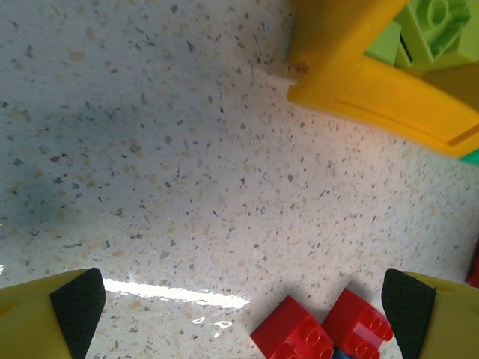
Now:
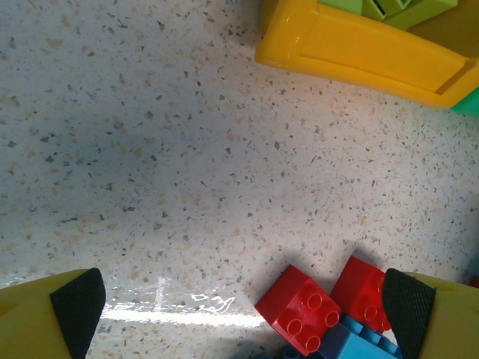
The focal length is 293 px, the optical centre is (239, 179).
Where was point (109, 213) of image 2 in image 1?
[116, 240]
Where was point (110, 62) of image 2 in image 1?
[133, 81]
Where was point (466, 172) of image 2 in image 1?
[456, 211]
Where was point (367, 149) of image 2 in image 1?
[373, 186]
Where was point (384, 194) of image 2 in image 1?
[382, 230]
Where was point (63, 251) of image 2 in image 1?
hidden
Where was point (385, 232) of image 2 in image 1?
[378, 266]
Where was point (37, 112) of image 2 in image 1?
[50, 129]
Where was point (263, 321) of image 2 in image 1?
[257, 351]
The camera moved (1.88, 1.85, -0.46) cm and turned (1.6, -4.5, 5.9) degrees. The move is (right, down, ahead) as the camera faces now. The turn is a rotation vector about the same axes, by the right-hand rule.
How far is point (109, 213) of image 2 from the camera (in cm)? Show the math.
Match in image 1: (116, 240)
Lens distortion: small
Corrected for the turn = (116, 240) rotated by (-1.6, 4.5, -5.9) degrees = (149, 258)
Shift in y = 258 - 213 = 45 px
Pixels from centre = 258 - 179 = 79 px
Depth = (focal length * move down - pixels from centre * move ahead) / shift = (293 * 1.85 - 79 * (-0.46)) / 45 = (542.05 - (-36.34)) / 45 = 578.39 / 45 = 12.9 cm
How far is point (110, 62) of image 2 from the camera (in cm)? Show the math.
Match in image 1: (133, 81)
Lens distortion: small
Corrected for the turn = (133, 81) rotated by (-1.6, 4.5, -5.9) degrees = (150, 102)
Shift in x = 150 - 110 = 40 px
Pixels from centre = 150 - 239 = -89 px
Depth = (focal length * move right - pixels from centre * move ahead) / shift = (293 * 1.88 - (-89) * (-0.46)) / 40 = (550.84 - 40.94) / 40 = 509.9 / 40 = 12.7 cm
